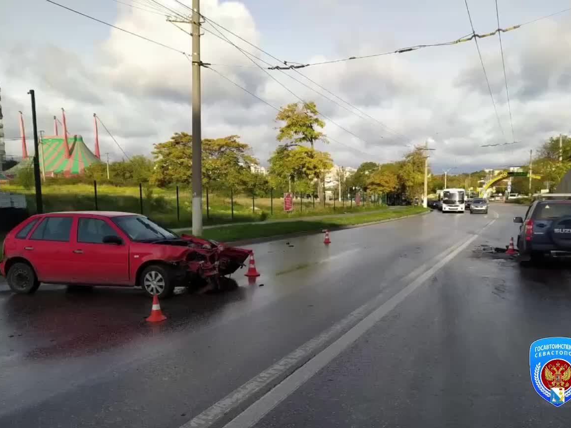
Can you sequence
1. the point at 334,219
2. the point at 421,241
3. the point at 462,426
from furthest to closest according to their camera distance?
the point at 334,219 → the point at 421,241 → the point at 462,426

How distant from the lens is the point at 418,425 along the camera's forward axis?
349 centimetres

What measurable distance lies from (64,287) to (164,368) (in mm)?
5777

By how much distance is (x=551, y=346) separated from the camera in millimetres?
2673

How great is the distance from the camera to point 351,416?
3.65 m

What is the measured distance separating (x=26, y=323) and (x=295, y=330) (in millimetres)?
4001

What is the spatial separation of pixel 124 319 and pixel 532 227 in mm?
9478

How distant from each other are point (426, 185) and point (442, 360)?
56059mm

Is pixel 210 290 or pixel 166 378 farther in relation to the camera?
pixel 210 290

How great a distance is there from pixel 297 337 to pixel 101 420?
264 centimetres

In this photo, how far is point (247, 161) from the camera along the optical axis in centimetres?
6123

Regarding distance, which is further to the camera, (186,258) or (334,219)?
(334,219)

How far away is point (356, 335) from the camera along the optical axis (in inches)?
229

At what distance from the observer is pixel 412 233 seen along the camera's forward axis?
2271cm

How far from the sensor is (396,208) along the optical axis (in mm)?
58689

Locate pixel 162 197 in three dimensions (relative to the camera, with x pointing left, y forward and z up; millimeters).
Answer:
(8749, 32494, 1149)

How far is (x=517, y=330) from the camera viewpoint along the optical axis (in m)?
5.96

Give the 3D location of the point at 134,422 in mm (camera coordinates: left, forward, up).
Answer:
(1199, 3610, -1651)

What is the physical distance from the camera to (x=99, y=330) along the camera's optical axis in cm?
626

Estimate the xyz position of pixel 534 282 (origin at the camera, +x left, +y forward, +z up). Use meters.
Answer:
(-5.14, 9.32, -1.42)

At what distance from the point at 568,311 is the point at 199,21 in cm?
1416

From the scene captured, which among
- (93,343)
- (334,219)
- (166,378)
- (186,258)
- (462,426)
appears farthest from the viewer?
(334,219)

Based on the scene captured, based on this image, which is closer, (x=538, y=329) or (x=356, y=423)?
(x=356, y=423)
